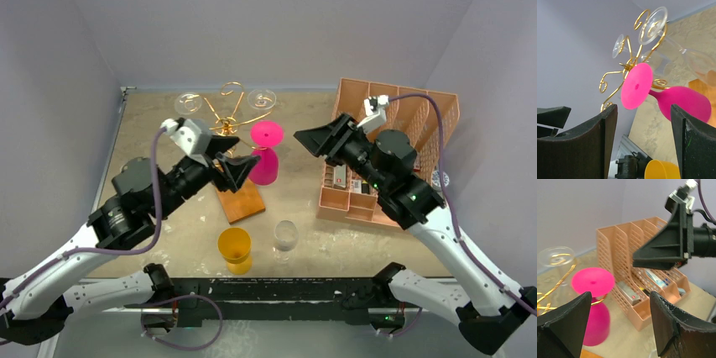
Ignoring left-right and up-down, how far ahead of the fingers along the approach axis is the bowl near [685, 102]? Report lengths in cm. Digits only.

6

Which way should the end effector shift to line up with the bowl near [685, 102], left or right?

right

